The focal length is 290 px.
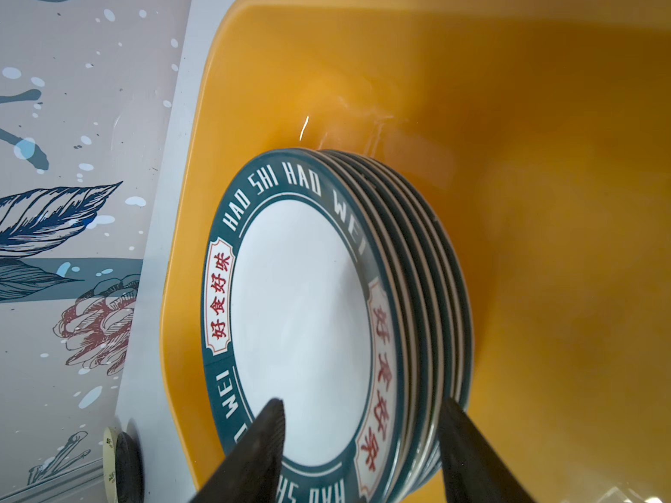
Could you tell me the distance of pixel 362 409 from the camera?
0.12 m

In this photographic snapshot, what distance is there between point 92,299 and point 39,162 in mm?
253

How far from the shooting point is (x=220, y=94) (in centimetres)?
17.6

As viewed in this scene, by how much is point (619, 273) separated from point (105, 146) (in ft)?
1.95

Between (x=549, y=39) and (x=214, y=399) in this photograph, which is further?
(x=214, y=399)

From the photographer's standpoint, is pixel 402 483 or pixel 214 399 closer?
pixel 402 483

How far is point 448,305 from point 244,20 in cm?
15.7

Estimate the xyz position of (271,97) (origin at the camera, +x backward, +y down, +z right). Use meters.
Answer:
(-0.185, -0.090, -0.039)

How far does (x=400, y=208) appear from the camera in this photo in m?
0.11

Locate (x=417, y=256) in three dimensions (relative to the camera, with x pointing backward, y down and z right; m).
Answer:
(-0.105, 0.002, 0.031)

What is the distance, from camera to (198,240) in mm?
217

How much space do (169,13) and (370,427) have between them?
1.719 feet

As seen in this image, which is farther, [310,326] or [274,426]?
[310,326]

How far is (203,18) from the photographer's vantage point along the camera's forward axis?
367 millimetres

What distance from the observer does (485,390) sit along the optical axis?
0.411 ft

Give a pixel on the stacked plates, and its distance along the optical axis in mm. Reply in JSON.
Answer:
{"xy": [307, 306], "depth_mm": 151}

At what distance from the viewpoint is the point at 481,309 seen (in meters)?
0.13

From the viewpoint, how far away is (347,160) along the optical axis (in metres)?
0.13
